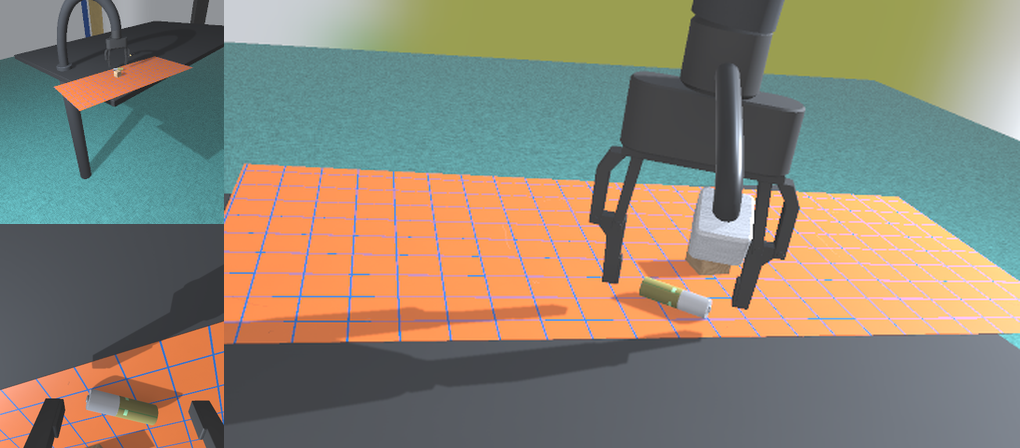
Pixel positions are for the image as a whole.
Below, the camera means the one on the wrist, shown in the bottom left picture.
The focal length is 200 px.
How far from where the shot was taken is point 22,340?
122 millimetres

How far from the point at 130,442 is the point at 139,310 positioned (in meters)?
0.13

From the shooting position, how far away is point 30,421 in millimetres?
161

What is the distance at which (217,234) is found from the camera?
0.09m

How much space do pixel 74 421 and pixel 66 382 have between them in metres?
0.04

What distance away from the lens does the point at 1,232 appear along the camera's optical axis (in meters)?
0.09

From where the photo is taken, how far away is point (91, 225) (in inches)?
3.58

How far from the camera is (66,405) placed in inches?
5.94

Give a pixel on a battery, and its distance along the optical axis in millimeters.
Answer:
(121, 407), 134 millimeters

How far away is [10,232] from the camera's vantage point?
92 millimetres

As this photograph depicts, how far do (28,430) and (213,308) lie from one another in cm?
16.8

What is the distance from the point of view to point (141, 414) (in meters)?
0.14

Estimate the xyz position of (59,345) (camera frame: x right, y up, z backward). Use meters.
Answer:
(-0.033, -0.006, -0.124)

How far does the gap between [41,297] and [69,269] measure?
0.02 m

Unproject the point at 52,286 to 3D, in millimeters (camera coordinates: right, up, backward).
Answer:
(-32, 26, -105)
